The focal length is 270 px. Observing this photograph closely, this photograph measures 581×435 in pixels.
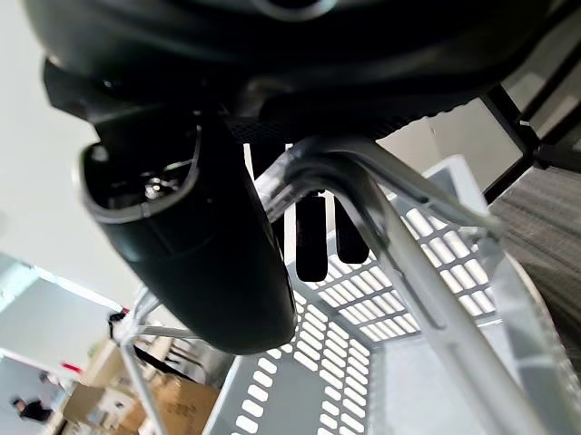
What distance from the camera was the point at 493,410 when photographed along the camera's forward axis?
81mm

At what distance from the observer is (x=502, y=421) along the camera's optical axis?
8.0 cm

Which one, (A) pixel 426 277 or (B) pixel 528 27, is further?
(A) pixel 426 277

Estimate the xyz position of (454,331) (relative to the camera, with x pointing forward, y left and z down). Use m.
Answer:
(0.085, -0.051, 0.033)

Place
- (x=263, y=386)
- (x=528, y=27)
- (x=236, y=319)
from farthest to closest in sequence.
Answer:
1. (x=263, y=386)
2. (x=236, y=319)
3. (x=528, y=27)

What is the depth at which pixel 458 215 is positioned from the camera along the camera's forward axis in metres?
0.119

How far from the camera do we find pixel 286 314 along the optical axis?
0.088m

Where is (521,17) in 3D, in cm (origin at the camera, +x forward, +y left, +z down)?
(4.6, -4.0, -3.6)

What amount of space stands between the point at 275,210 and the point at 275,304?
0.029m

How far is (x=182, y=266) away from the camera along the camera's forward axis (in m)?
0.061

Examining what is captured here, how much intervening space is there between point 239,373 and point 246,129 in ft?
0.999

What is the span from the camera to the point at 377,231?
0.282ft

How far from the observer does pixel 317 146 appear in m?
0.076

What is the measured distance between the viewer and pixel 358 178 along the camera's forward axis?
0.082 metres

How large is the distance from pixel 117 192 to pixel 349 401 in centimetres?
42.3

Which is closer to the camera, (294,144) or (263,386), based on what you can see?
(294,144)

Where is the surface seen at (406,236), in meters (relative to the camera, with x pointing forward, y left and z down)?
(0.087, -0.037, 0.003)

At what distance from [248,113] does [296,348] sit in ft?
1.159

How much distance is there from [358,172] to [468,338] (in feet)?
0.204

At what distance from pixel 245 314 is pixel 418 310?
55 mm

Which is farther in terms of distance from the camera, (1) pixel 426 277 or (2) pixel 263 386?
(2) pixel 263 386

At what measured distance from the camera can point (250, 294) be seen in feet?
0.239

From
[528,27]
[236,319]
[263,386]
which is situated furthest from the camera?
[263,386]
